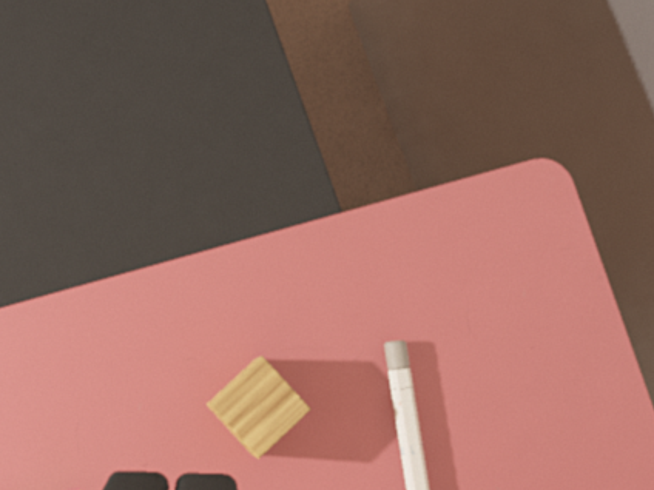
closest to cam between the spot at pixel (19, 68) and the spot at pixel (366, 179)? The spot at pixel (19, 68).
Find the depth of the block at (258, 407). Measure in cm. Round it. 43 cm.
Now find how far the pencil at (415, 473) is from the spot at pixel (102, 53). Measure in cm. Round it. 26 cm.
